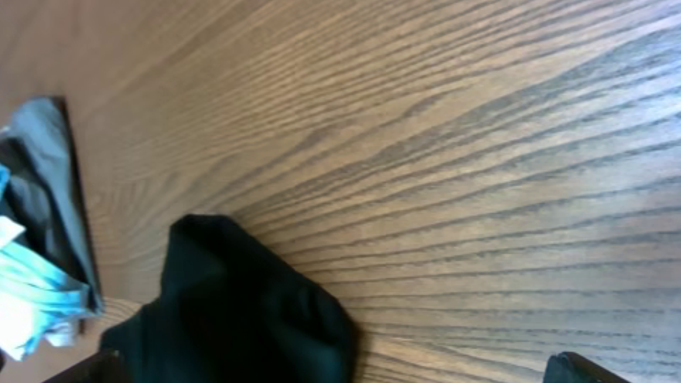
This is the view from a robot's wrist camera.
Query: How much extra depth does pixel column 149, row 65 have over pixel column 521, row 91 (inches)?
Result: 8.3 in
Query: what depth is pixel column 366, row 163 at
(in inches)
Result: 9.6 in
Query: Estimate the distance between the camera and pixel column 100, row 139. (in inches)
Result: 19.5 in
Query: Report the depth value at pixel column 161, row 121. (in inches)
Result: 15.5 in
Query: For this photo, is pixel column 651, row 351 or pixel column 339, row 135 closer to the camera?
Result: pixel column 651, row 351
Query: Straight-line distance, pixel column 366, row 163 to pixel column 521, row 91 (inches)?
Result: 3.4 in
Query: How far is pixel column 339, row 135 to pixel column 149, row 65 (inches)?
Result: 9.0 in
